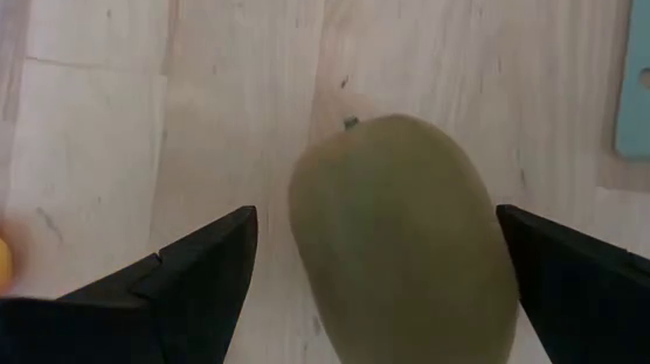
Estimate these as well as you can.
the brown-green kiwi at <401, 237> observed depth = 0.085 m.
